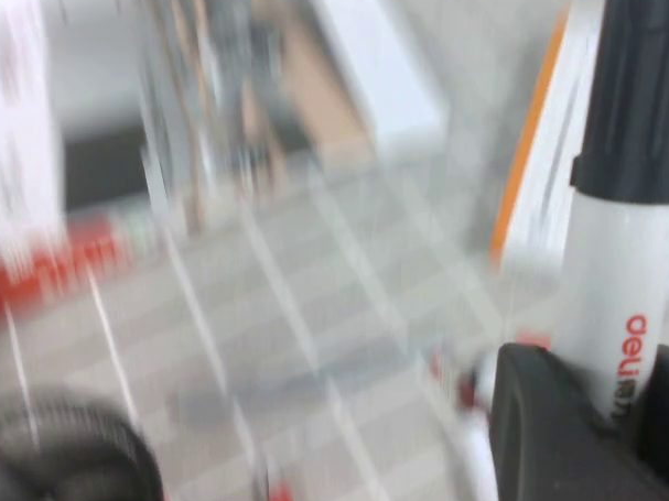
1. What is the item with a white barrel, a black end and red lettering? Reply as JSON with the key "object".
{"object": "marker"}
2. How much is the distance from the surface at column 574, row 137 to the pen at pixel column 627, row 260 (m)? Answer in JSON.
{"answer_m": 0.387}
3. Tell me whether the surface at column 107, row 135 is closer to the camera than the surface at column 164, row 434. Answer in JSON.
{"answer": false}
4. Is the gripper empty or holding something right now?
Holding something
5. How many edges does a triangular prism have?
9 edges
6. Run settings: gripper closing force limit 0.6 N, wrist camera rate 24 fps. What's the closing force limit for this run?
0.6 N
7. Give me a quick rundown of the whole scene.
A close-up item is in sharp focus on the right, by the dark gripper fingers. Behind it is a blurry, cluttered surface with a pale grid of lines, a few slim items lying on it, and a dark rounded object at the lower left. More clutter sits along the top, including something white with an orange edge.
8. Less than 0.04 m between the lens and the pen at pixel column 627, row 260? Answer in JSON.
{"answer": false}
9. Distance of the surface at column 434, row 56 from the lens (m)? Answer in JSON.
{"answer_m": 0.539}
